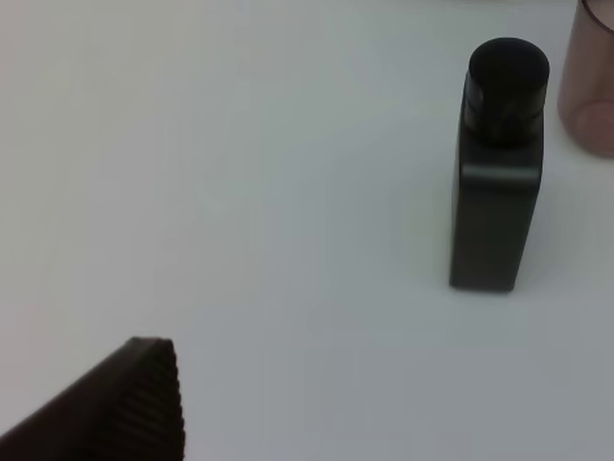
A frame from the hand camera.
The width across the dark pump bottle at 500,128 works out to 3.4 cm.
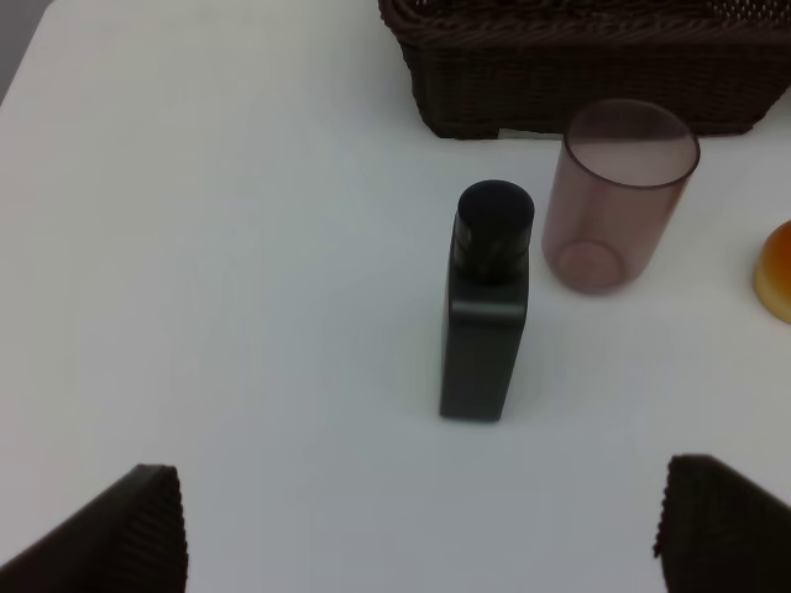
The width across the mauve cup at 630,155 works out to 6.3 cm.
